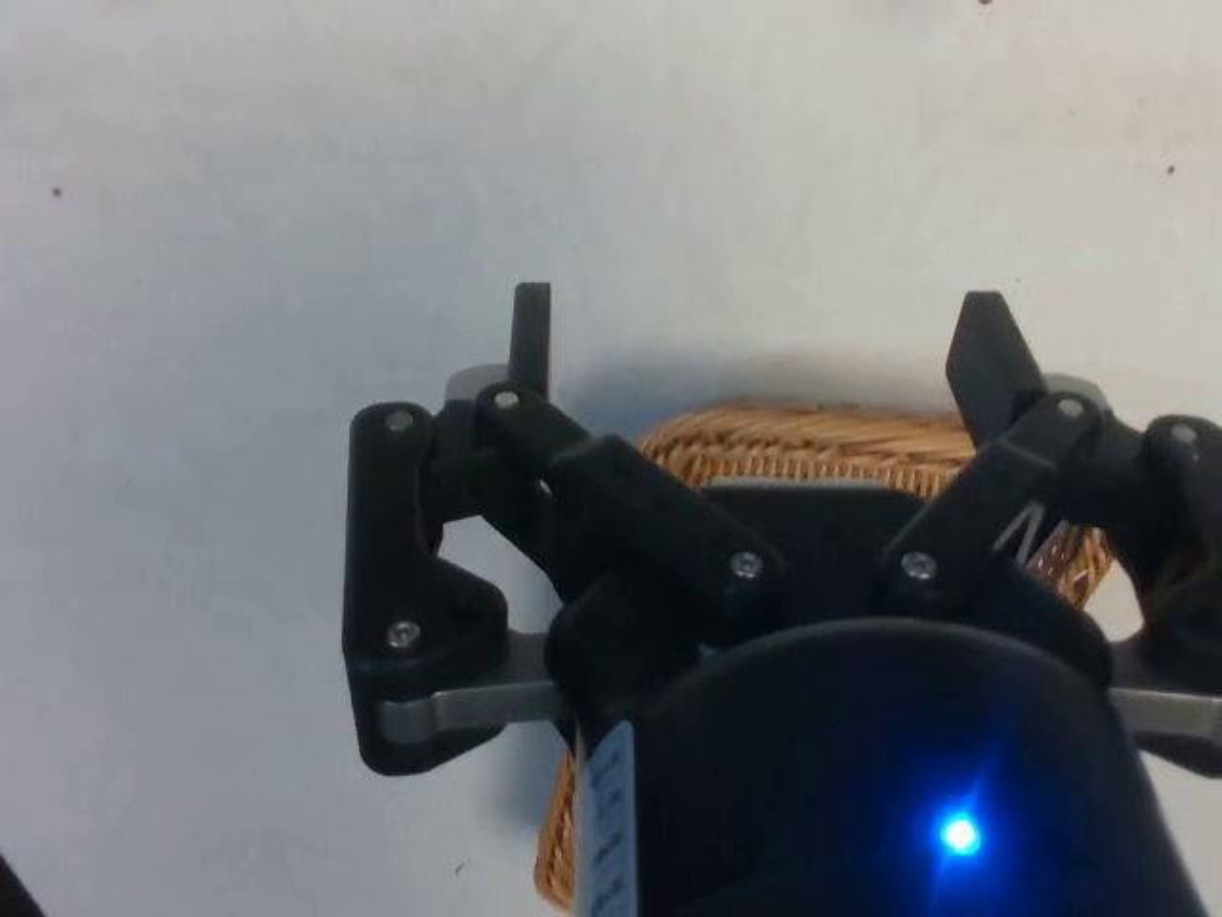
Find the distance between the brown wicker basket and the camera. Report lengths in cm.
Approx. 40.9 centimetres
